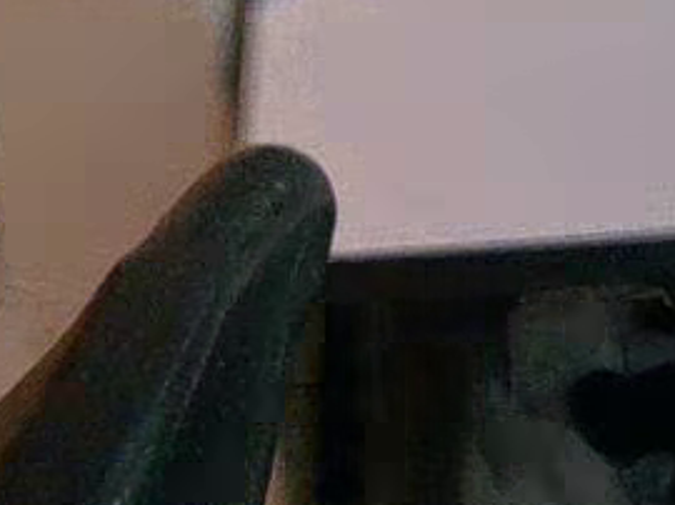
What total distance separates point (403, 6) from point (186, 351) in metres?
0.315

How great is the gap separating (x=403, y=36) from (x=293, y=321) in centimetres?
27.2

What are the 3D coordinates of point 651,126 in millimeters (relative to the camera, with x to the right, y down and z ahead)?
(95, -38, 296)

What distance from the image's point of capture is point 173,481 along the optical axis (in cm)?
6.7

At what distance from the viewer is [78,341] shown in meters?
0.074

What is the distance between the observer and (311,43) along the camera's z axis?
34.9 centimetres

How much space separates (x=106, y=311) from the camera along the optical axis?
7.6cm

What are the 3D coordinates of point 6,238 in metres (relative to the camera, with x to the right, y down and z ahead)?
(-0.119, -0.006, 0.390)

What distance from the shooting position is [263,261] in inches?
3.31

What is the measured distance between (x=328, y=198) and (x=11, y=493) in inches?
1.83

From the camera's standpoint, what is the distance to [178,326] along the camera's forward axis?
0.073 m

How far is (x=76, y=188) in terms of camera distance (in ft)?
1.230

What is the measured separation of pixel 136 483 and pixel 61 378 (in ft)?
0.034

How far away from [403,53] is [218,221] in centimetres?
26.3

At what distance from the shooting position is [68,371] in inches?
2.79

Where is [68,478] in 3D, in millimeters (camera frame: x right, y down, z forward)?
(-15, 13, 64)

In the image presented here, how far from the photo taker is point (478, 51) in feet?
1.112
